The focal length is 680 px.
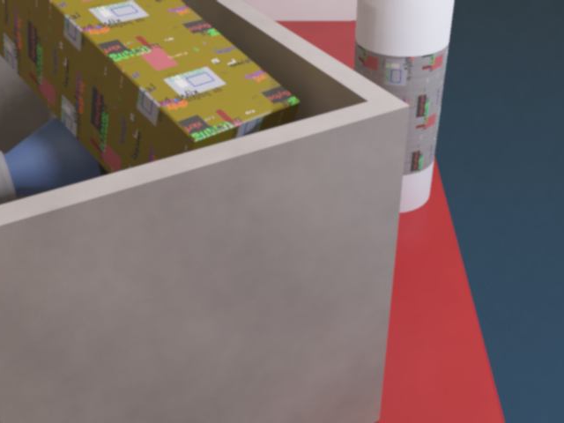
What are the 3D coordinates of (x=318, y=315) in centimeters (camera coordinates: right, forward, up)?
(1.9, 34.5, -5.3)

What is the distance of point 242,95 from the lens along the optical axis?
12.99 inches

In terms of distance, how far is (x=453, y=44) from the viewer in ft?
8.705

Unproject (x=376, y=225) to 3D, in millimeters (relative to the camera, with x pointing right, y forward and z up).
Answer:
(46, 331, -7)

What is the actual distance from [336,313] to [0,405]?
16.4 centimetres

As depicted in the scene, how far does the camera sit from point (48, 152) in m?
0.383

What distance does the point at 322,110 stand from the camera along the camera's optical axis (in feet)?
1.134

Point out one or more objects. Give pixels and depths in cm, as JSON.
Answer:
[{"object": "box", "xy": [136, 76], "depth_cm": 31.9}]

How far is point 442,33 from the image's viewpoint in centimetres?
52.8

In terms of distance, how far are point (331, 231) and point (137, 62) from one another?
0.408 feet

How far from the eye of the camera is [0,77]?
490 millimetres

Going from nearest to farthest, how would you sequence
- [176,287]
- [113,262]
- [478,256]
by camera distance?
1. [113,262]
2. [176,287]
3. [478,256]

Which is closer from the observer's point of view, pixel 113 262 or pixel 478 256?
pixel 113 262

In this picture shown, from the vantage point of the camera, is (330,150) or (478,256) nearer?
(330,150)

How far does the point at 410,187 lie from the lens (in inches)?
23.61

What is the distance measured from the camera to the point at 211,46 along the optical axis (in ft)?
1.158

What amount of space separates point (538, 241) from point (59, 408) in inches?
59.76

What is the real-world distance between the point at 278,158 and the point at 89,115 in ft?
0.436
